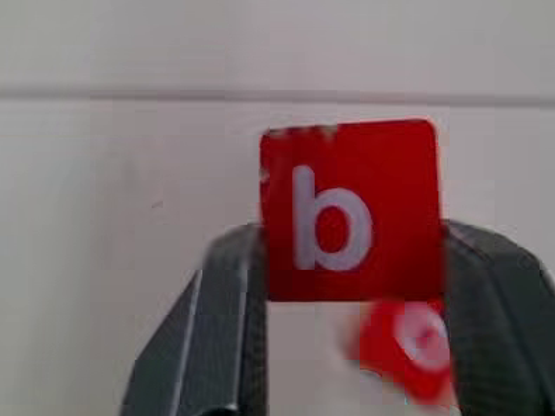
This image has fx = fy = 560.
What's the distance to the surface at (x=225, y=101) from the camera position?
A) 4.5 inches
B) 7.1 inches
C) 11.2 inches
B
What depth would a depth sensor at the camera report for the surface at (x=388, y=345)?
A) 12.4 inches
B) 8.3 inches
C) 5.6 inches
C
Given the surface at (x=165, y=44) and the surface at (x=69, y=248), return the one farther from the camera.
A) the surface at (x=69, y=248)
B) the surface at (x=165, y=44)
B
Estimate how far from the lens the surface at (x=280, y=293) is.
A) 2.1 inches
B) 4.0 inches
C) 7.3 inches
B
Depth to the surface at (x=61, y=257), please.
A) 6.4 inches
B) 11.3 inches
A
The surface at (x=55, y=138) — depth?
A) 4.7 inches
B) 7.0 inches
B
